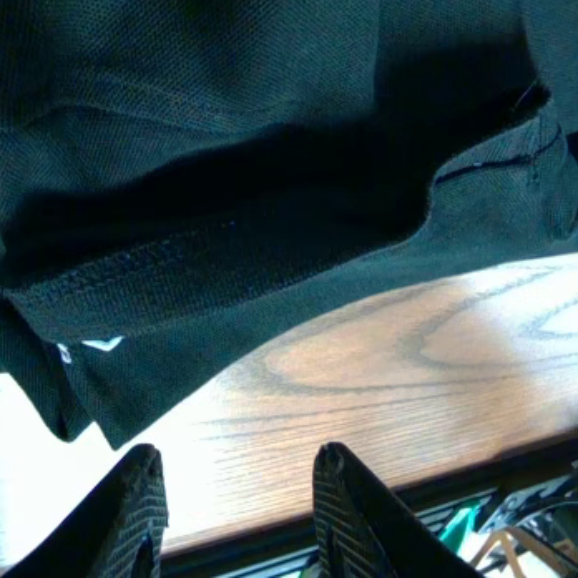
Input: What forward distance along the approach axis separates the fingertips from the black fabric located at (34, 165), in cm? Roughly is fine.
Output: Looks like 6 cm.
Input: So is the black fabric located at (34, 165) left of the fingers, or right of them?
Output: That's left.
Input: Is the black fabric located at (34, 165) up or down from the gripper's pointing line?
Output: Go up.
